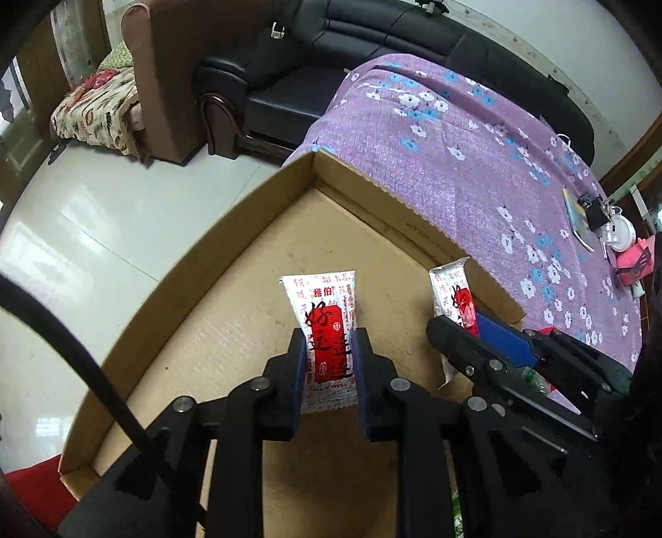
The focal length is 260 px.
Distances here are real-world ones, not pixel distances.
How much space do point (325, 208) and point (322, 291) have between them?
89 mm

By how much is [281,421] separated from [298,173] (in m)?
0.147

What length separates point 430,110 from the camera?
265 millimetres

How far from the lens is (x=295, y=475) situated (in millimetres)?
116

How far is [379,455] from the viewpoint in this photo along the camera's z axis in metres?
0.130

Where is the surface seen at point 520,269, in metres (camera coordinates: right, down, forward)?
(0.203, -0.003, 0.214)

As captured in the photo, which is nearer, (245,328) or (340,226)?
(245,328)

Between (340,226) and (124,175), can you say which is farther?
(124,175)

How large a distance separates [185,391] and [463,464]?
0.473 ft

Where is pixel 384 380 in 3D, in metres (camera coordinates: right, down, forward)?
(0.019, 0.038, 0.082)

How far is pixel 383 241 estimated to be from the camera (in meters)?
0.186

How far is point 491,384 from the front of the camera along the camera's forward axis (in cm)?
7.8

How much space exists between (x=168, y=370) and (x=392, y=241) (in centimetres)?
17.8

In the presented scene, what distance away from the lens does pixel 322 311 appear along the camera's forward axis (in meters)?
0.115

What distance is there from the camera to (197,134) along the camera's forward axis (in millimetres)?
1019

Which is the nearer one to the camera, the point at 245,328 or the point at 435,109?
the point at 245,328

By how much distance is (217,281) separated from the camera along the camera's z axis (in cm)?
14.9

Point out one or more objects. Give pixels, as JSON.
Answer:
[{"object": "booklet", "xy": [577, 223]}, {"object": "floral blanket", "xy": [97, 110]}]
